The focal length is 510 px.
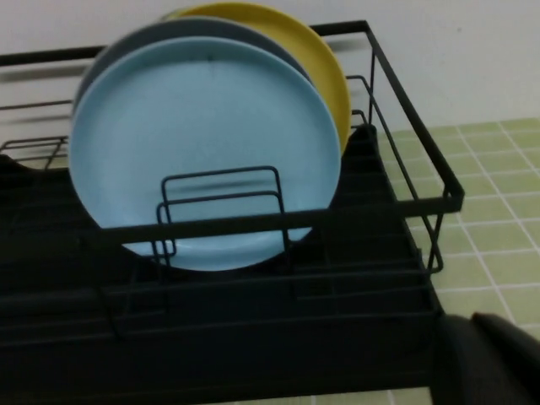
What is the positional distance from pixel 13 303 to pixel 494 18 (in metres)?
0.483

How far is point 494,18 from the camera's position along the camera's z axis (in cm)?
48.3

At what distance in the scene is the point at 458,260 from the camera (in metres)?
0.401

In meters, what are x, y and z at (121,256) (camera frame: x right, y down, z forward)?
(-0.120, 0.035, 0.420)

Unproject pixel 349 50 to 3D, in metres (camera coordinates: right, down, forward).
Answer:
(0.079, -0.158, 0.499)

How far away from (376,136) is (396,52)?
82 mm

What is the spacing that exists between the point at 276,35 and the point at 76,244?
8.33 inches

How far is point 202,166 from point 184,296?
0.097 metres

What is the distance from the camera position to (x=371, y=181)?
474mm

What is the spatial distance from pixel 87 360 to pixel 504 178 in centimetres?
38.9

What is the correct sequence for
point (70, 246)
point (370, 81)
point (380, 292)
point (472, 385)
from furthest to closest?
point (370, 81) → point (380, 292) → point (70, 246) → point (472, 385)

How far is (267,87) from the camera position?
350 millimetres

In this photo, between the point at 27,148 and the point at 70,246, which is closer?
the point at 70,246

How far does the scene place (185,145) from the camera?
14.51 inches

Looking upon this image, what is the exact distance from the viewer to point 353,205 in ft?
1.479

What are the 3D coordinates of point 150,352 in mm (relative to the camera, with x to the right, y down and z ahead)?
(-78, 92, 341)

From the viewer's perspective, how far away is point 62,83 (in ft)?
1.661

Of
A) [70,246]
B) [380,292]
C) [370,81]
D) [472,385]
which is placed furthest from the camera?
[370,81]

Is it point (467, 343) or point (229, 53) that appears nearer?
point (467, 343)

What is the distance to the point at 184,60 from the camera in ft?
1.096

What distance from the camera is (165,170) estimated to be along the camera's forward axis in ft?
1.234

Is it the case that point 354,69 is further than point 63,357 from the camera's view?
Yes

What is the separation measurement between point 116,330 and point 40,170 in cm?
24.5
